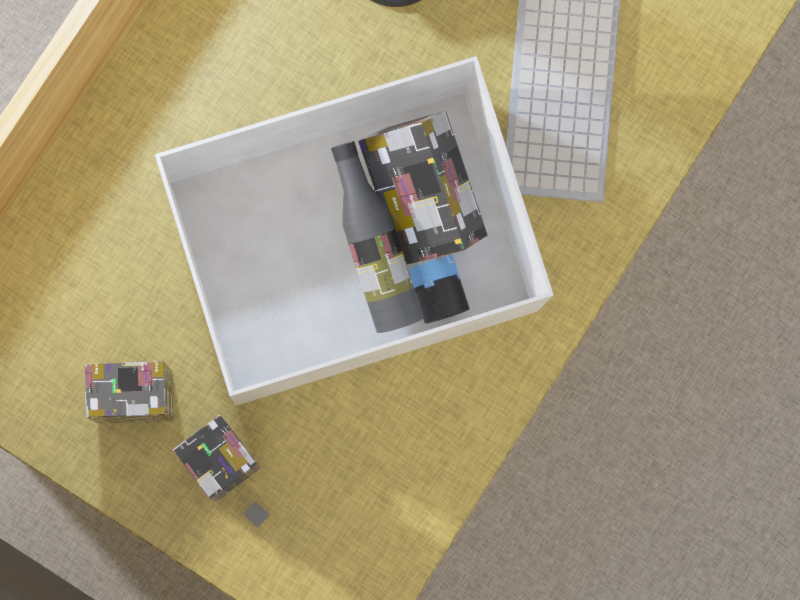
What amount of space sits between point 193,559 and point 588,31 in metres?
0.839

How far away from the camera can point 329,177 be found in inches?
122.49

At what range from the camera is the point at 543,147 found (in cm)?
311.3

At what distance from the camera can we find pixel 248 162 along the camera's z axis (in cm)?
311.0

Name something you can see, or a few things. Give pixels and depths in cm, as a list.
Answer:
- box (424,187): 294.3 cm
- block (256,514): 305.5 cm

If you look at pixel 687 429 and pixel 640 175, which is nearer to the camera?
pixel 640 175

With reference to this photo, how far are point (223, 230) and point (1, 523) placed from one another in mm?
1064

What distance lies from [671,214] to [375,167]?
118.5cm

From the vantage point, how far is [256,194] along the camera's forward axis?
10.191 ft

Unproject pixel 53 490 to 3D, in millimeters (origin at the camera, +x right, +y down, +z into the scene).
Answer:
(-564, 310, 3974)

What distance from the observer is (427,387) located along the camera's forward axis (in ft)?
10.149

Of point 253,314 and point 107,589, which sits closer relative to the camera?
point 253,314

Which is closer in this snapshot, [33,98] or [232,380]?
[33,98]

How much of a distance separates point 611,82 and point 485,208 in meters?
0.229

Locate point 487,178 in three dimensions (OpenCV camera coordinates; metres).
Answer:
(0.112, -0.155, 3.118)

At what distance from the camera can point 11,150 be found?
114.24 inches

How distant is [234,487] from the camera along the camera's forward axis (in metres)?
3.053

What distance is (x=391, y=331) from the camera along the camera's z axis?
309.5 centimetres
